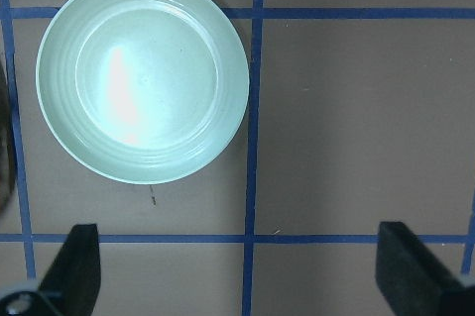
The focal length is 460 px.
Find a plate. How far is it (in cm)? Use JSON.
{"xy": [142, 74], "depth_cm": 44.8}
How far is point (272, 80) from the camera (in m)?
0.455
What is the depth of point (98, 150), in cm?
45.8
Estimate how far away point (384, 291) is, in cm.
13.9
